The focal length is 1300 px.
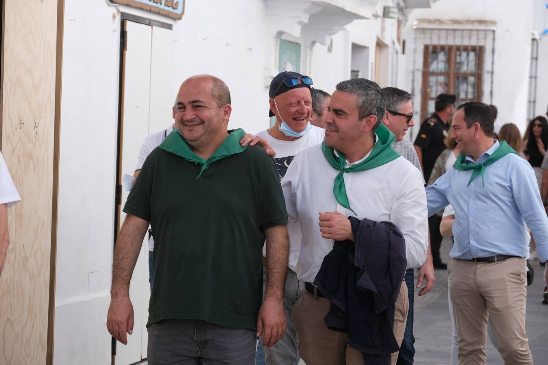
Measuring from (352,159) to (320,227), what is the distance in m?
0.40

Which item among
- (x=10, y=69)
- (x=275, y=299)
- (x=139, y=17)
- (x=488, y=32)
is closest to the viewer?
(x=275, y=299)

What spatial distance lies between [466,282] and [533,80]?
2930 cm

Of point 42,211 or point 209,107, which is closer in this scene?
point 209,107

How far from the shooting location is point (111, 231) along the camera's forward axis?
30.6ft

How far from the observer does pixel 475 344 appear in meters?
8.44

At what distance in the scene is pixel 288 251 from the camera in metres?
5.84

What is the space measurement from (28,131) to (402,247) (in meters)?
3.01

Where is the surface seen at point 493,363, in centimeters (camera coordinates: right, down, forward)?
(182, 151, 1081)

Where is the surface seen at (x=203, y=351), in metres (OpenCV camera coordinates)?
(-0.31, 0.74, 5.67)

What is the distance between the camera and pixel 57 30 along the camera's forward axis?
8161 millimetres

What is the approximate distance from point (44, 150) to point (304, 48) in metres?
8.02

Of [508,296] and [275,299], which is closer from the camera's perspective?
[275,299]

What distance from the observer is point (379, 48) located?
2477 centimetres

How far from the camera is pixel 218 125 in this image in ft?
19.2

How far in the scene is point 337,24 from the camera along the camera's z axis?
15.7m

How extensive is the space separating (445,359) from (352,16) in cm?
596

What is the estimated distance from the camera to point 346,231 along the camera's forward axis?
18.6 feet

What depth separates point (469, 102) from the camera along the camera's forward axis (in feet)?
28.6

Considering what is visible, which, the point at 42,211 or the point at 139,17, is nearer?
the point at 42,211

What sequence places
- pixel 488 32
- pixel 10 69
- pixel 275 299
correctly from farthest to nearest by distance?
pixel 488 32
pixel 10 69
pixel 275 299

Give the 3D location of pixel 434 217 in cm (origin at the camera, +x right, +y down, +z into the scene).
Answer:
(222, 49, 1799)

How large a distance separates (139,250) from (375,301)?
1109 millimetres
